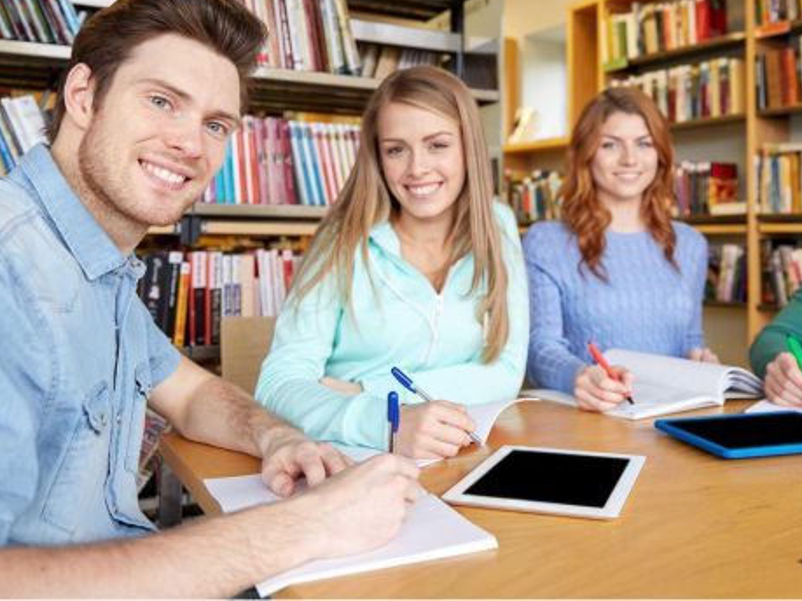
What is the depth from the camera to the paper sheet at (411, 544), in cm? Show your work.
Opposite edges: (254, 588), (495, 538)
Physical size across the view ≈ 22.4 cm
Apparent size = √((495 − 254)² + (588 − 538)²) = 246 px
Focal length ≈ 830 px
Distance from the camera = focal length × physical size ÷ apparent size = 830 × 22.4 ÷ 246 = 75.6 cm
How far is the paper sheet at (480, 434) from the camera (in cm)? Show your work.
Opposite edges: (336, 449), (517, 401)
Physical size across the view ≈ 27.1 cm
Apparent size = √((517 − 336)² + (449 − 401)²) = 187 px
Distance from the camera = focal length × physical size ÷ apparent size = 830 × 27.1 ÷ 187 = 120.3 cm
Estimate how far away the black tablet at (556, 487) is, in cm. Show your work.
Opposite edges: (454, 485), (629, 496)
Physical size across the view ≈ 20.2 cm
Apparent size = √((629 − 454)² + (496 − 485)²) = 175 px
Distance from the camera = focal length × physical size ÷ apparent size = 830 × 20.2 ÷ 175 = 95.8 cm
